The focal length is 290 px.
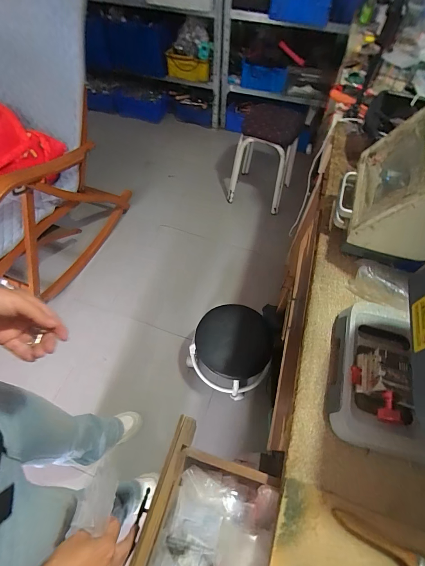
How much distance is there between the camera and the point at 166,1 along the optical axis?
1539 mm

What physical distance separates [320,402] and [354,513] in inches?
5.60

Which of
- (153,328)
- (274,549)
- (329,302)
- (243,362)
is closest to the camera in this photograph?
(274,549)

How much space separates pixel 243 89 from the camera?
200.1cm

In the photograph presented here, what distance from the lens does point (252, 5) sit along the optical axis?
1.738m

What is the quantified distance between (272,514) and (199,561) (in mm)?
125

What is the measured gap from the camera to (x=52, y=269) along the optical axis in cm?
151.9

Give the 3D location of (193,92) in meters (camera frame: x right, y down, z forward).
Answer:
(-0.132, -1.356, 2.049)

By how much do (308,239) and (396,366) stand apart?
38.2 cm

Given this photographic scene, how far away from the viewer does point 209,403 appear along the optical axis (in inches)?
47.26

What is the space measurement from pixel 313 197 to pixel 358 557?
1104 mm

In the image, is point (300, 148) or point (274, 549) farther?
point (300, 148)

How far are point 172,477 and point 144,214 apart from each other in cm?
158.5

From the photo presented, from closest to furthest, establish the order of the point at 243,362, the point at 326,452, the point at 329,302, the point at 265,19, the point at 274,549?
the point at 274,549 → the point at 326,452 → the point at 329,302 → the point at 243,362 → the point at 265,19

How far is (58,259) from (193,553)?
4.850 feet

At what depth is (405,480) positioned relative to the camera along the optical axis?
1.347 feet

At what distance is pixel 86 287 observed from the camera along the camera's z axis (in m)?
1.476

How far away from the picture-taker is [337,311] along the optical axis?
21.88 inches

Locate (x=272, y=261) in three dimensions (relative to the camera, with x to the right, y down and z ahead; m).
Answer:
(0.319, -0.116, 1.539)

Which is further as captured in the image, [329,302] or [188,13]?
[188,13]

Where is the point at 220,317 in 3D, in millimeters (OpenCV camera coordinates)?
(33, 136, 1145)

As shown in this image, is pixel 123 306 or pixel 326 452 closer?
pixel 326 452

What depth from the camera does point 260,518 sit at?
0.457 meters
